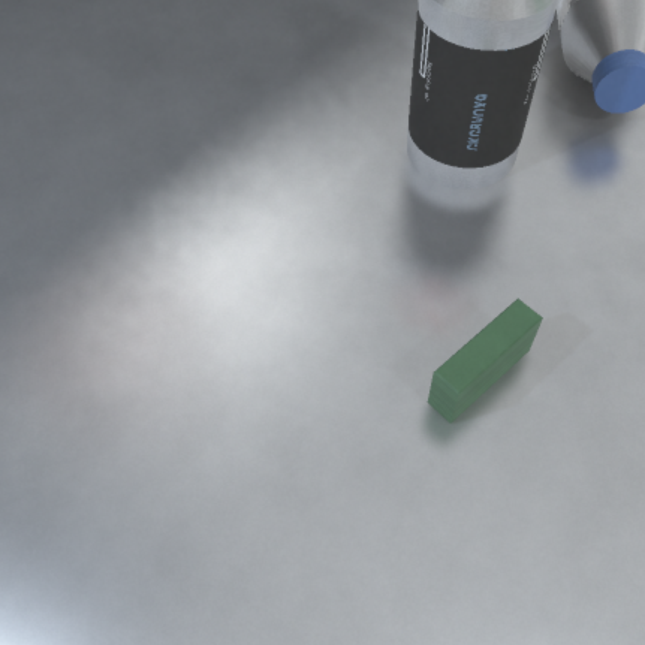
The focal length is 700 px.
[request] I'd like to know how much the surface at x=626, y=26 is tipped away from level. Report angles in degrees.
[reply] about 30 degrees
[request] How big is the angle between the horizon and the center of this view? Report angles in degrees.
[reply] about 58 degrees
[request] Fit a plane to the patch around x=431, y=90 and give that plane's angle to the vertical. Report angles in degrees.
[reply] about 0 degrees
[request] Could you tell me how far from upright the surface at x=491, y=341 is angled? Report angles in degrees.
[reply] about 90 degrees
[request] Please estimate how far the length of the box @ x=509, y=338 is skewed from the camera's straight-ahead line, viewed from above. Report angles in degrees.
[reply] about 52 degrees
